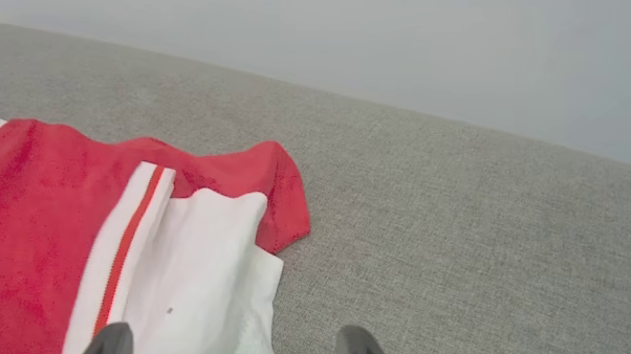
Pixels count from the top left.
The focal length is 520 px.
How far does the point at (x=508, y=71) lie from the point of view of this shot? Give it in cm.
48.5
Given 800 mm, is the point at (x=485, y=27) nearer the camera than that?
yes
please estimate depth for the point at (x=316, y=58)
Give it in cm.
53.9
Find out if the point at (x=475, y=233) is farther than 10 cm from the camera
yes
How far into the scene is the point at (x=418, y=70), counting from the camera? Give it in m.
0.511
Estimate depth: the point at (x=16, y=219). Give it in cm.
19.1
